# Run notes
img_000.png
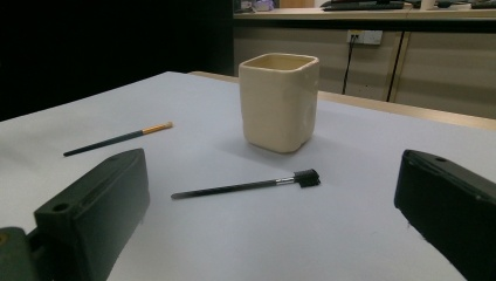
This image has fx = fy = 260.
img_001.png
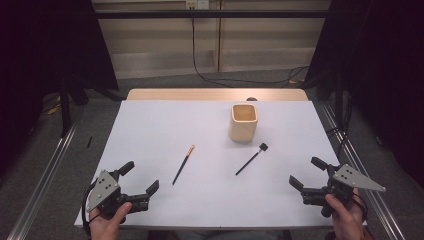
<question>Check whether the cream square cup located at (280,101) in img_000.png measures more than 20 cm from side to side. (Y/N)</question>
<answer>N</answer>
